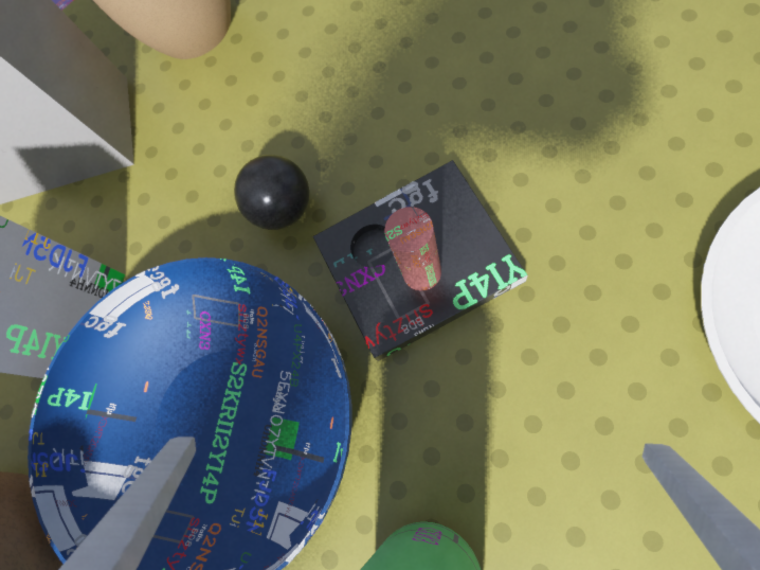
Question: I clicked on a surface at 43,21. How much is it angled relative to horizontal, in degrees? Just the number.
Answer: 90

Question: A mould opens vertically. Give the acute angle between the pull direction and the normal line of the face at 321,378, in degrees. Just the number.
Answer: 36

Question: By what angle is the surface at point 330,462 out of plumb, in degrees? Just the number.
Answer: 45

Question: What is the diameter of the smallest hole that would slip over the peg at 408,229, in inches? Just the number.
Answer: 0.8

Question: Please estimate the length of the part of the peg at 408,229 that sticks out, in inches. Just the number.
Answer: 2.4

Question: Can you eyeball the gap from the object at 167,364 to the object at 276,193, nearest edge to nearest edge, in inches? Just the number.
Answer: 1.2

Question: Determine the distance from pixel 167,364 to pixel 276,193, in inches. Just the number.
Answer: 4.6

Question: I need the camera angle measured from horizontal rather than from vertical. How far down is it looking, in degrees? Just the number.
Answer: 71

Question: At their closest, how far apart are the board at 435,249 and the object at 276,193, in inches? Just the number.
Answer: 0.5

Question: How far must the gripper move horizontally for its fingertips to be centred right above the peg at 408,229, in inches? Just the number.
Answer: 3.5

